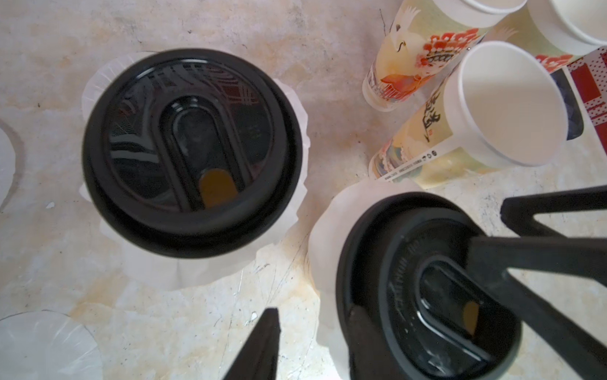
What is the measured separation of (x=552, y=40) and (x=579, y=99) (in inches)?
14.29

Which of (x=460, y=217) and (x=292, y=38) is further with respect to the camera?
(x=292, y=38)

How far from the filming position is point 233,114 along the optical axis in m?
0.102

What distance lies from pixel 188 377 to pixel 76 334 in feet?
0.346

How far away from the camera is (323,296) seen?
4.65 inches

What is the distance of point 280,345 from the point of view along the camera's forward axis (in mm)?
261

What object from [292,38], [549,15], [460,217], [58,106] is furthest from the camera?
[292,38]

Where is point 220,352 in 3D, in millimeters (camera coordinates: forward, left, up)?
(251, 80, -148)

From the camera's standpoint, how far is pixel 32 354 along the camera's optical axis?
22.5cm

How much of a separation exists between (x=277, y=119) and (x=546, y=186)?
1.551 feet

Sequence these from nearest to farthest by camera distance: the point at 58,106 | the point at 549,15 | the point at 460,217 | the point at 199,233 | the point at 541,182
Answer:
the point at 199,233 < the point at 460,217 < the point at 549,15 < the point at 58,106 < the point at 541,182

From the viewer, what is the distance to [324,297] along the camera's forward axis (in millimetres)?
118

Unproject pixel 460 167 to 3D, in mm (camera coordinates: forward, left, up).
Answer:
(182, -119, 16)

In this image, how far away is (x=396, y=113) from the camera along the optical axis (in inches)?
13.59

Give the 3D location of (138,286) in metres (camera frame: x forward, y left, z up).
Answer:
(0.249, 0.159, -0.087)

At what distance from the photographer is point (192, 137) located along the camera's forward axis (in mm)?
99

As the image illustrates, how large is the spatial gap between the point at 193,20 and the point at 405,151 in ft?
1.000

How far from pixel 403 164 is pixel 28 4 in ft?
1.459

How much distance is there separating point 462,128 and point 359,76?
0.726ft

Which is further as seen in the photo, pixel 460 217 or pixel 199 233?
pixel 460 217

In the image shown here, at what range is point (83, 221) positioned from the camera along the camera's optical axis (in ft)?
0.824

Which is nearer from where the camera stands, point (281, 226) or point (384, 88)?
point (281, 226)

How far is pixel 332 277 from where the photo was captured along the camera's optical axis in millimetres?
116
